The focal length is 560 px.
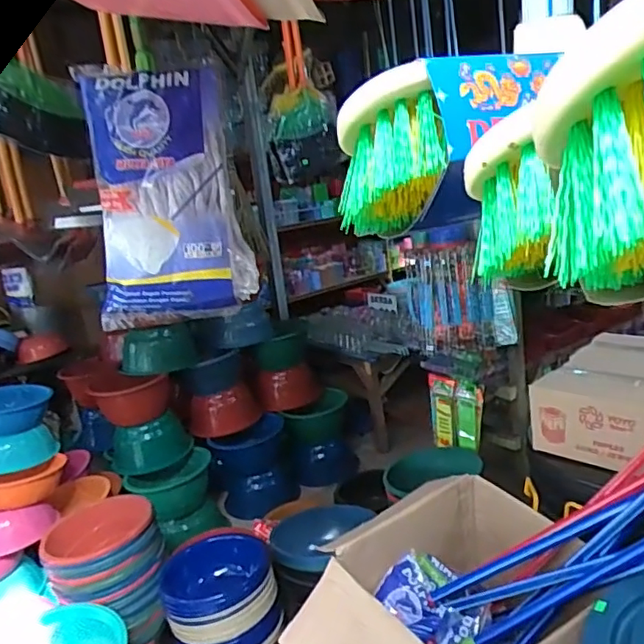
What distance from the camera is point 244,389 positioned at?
2.661m

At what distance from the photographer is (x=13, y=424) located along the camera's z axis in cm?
191.1

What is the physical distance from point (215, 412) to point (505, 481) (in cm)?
130.7

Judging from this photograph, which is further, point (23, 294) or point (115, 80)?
point (23, 294)

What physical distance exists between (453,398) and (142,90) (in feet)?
5.980

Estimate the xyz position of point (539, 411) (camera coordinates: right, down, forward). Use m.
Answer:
(0.449, 0.184, 1.161)

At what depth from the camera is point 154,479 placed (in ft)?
7.755

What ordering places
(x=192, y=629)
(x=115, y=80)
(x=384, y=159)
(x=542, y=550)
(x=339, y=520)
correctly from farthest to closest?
(x=339, y=520) > (x=192, y=629) > (x=542, y=550) > (x=115, y=80) > (x=384, y=159)

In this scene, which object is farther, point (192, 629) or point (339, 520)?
point (339, 520)

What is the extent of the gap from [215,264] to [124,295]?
122mm

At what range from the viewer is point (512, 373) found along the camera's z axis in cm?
222.7

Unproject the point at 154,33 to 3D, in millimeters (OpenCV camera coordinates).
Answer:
(-199, -344, 671)

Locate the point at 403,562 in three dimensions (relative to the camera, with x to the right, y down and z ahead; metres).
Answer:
(0.155, 0.457, 1.073)

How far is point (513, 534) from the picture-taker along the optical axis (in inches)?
48.70

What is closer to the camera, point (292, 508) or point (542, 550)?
point (542, 550)

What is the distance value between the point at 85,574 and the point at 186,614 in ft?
0.943

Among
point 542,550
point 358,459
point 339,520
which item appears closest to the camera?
point 542,550

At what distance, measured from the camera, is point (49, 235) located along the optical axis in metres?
1.658

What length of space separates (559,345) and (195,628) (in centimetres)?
175.4

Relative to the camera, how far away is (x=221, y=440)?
2543 mm

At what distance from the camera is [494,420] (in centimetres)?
228.8

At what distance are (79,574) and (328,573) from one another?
0.786 meters

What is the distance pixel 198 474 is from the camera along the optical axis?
2.422 m
